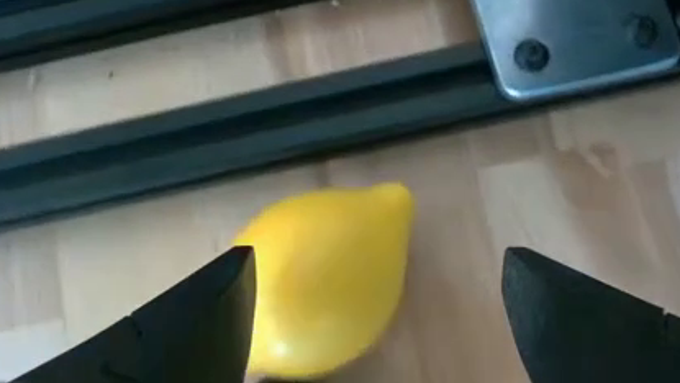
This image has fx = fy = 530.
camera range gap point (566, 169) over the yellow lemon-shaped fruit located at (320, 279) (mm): 28
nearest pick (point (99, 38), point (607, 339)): point (607, 339)
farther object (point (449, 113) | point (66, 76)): point (66, 76)
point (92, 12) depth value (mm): 160
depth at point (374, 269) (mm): 137
